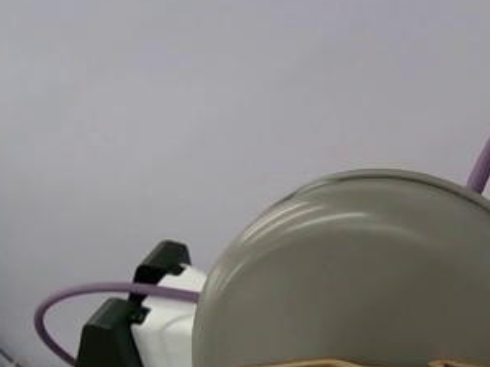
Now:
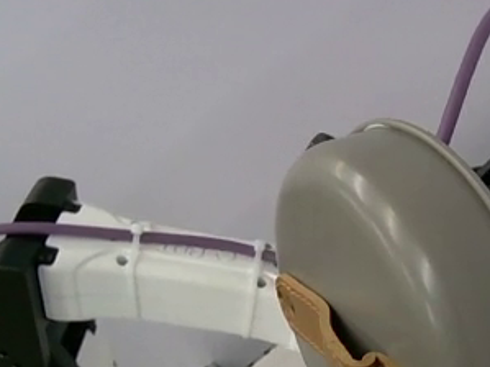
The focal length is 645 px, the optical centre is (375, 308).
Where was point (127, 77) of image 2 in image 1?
[292, 148]
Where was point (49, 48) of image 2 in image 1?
[229, 119]
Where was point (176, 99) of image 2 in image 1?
[333, 169]
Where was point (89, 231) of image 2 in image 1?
moved
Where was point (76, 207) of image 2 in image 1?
moved
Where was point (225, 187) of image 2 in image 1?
hidden
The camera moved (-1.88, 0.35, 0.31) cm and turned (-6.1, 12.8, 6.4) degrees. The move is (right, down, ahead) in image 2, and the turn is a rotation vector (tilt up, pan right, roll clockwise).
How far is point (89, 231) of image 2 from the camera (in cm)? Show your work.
In image 1: it moved, so can't triangulate
Depth: about 39.0 cm
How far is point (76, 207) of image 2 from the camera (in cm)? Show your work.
In image 1: it moved, so can't triangulate
Depth: about 40.9 cm
